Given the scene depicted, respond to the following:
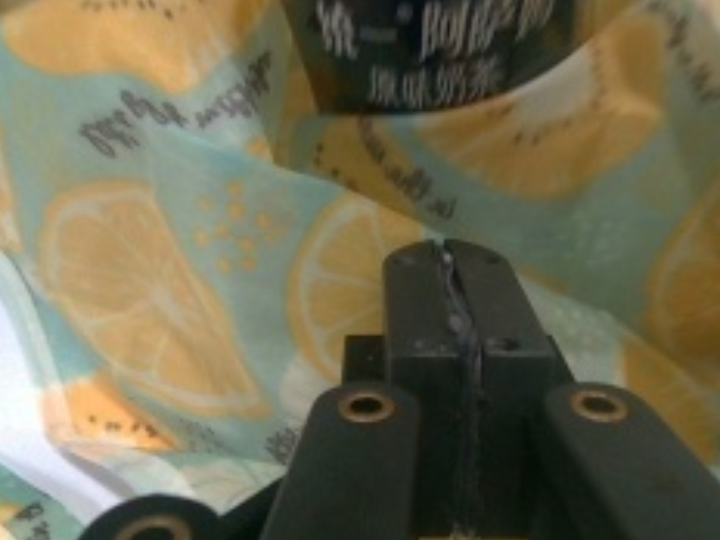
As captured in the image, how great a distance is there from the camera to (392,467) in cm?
6.3

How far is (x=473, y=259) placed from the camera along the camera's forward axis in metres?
0.109

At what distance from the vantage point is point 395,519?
0.056 m

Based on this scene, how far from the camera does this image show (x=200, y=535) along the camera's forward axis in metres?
0.057

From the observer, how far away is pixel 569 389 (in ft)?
0.242

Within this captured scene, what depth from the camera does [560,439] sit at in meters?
0.067

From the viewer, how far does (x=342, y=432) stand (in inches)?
2.66

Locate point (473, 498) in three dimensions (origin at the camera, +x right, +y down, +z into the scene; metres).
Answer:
(0.014, 0.027, 0.080)

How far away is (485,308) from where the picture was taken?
0.088m

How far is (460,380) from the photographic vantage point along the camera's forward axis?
8.0 centimetres
